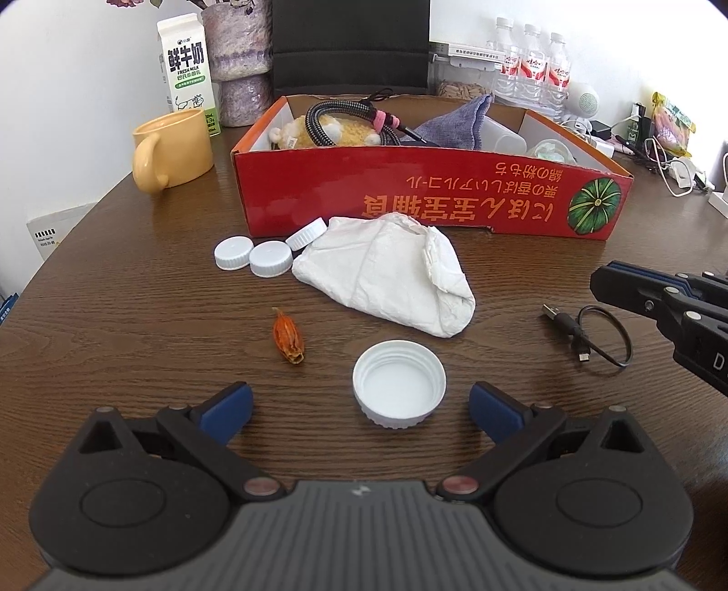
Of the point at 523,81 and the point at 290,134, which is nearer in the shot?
the point at 290,134

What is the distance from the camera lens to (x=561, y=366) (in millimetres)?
165

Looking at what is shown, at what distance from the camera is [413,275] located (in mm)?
193

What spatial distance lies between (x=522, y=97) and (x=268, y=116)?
0.516 m

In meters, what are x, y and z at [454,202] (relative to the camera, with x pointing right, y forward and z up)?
(0.067, 0.232, 0.073)

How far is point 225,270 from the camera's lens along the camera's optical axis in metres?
0.223

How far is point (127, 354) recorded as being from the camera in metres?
0.170

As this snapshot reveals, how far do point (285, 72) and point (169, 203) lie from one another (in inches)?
12.58

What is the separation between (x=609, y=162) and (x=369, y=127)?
232 mm

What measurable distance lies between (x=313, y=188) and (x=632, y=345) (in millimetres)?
243

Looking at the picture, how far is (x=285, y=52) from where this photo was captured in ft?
1.410

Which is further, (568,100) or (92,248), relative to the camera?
(568,100)

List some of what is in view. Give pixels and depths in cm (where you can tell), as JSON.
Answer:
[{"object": "red cardboard box", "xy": [432, 200], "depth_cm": 23.1}, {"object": "short black USB cable", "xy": [580, 345]}, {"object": "crumpled white cloth", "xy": [387, 273], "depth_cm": 19.6}, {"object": "wooden table", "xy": [137, 328], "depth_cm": 18.5}, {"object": "big white lid", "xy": [399, 390], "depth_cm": 14.7}]

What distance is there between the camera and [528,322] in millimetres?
188

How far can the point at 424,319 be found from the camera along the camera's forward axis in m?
0.180

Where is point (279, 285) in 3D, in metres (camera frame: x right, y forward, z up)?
(-0.052, 0.211, 0.012)

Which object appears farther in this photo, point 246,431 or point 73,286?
point 73,286

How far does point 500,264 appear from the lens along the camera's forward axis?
0.227 m
